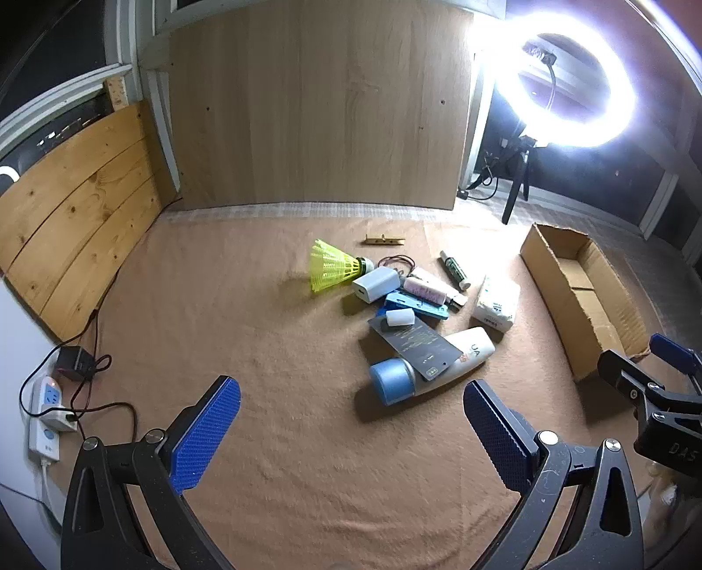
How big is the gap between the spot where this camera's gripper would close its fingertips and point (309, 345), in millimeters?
168

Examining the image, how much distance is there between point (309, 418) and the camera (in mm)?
239

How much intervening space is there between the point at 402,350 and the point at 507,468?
201 millimetres

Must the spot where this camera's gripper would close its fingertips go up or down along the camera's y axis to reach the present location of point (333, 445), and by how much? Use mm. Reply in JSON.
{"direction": "down", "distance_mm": 101}

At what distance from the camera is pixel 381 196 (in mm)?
462

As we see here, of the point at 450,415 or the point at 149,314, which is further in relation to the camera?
the point at 149,314

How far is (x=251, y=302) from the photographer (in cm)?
32.6

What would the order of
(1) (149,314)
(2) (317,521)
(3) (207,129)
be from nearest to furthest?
(2) (317,521) < (1) (149,314) < (3) (207,129)

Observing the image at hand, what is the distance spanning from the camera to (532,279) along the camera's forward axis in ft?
1.206

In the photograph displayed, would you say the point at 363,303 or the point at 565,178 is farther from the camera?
the point at 565,178

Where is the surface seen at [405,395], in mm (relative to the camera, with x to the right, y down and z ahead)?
(50, 91, 238)

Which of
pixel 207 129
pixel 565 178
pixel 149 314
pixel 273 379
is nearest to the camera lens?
pixel 273 379

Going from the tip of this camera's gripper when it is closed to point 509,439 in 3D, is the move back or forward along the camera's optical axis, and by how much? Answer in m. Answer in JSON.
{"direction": "back", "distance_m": 0.064}

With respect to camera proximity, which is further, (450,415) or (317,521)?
(450,415)

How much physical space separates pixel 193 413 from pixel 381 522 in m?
0.203

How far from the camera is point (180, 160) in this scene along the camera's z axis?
0.376 metres

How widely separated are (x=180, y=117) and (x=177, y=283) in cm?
30.1

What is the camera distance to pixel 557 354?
281mm

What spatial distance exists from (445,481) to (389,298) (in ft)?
0.688

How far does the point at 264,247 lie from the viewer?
0.394 meters

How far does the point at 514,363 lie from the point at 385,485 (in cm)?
20.4

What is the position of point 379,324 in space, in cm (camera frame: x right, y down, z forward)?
(3.0, 2.8, 29.5)

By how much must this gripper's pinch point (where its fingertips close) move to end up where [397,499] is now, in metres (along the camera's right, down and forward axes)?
(0.041, 0.144, 0.059)

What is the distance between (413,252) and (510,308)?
0.166m

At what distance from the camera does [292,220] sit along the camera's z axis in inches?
17.38

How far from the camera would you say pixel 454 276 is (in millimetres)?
357

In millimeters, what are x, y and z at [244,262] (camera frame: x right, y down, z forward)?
(-159, -53, 373)
